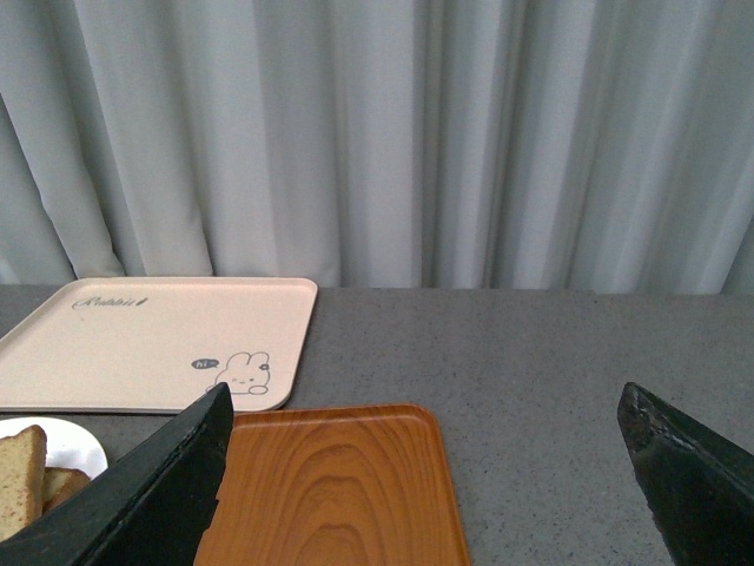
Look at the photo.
[INFO] remaining stroke from the fingertips to the bread at <21, 451>: 175 mm
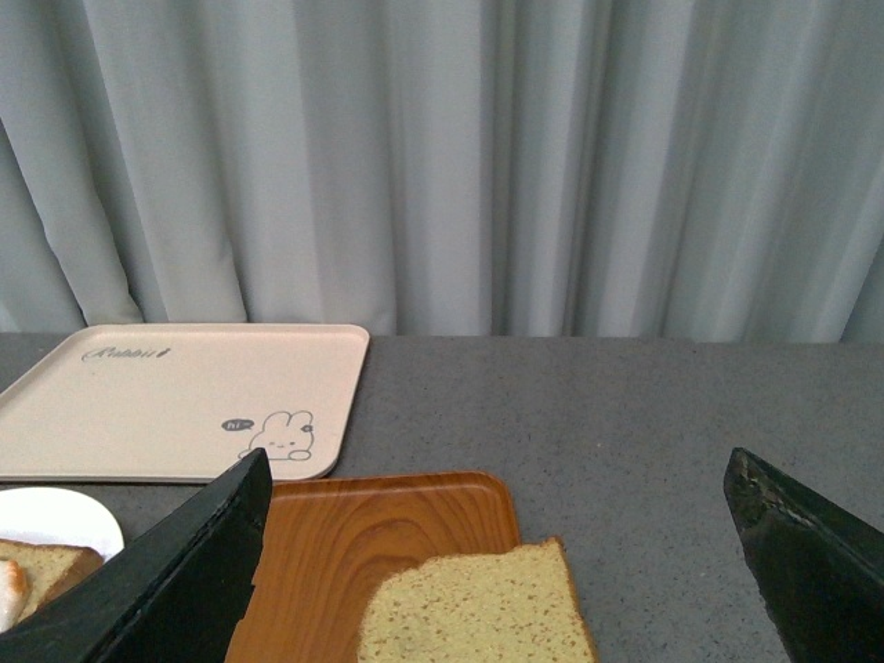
[INFO] remaining stroke from the fingertips to the bread at <474, 608>: 143 mm
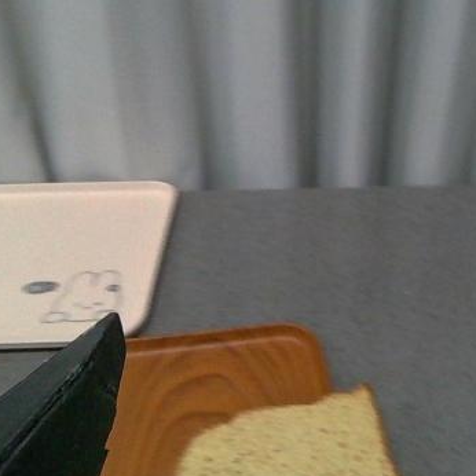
[INFO] remaining stroke from the fingertips to the bread at <292, 465>: 144 mm
